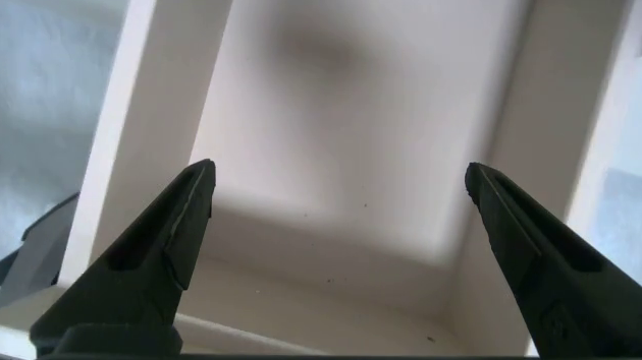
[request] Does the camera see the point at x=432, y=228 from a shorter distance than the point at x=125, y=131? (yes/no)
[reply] No.
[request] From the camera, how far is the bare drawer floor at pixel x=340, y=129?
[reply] I'd say 361 mm.
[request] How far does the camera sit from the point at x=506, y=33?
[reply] I'd say 355 mm.
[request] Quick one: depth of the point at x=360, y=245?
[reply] Roughly 366 mm.
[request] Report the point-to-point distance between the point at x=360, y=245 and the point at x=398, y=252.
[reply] The distance is about 43 mm.
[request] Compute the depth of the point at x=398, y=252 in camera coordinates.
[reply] 366 mm from the camera.
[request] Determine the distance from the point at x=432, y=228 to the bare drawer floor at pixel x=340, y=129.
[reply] That's roughly 146 mm.
